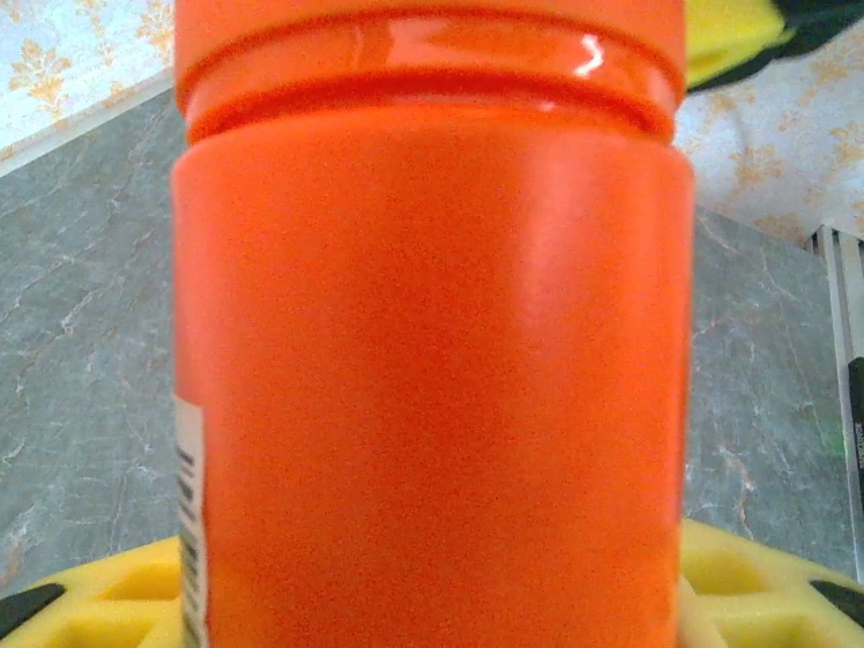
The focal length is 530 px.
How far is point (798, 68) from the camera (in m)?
0.53
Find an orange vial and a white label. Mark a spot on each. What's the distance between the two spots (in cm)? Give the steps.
Orange vial: pixel (434, 195), depth ~ 4.7 cm
White label: pixel (186, 415), depth ~ 5.8 cm
Offset in the image plane ~ 3.4 cm
Depth offset = 5.8 - 4.7 = 1.1 cm
Straight-line distance = sqrt(offset in the image plane**2 + depth offset**2) = sqrt(3.4**2 + 1.1**2) = 3.6 cm
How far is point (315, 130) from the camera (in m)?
0.05
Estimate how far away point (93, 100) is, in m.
0.52
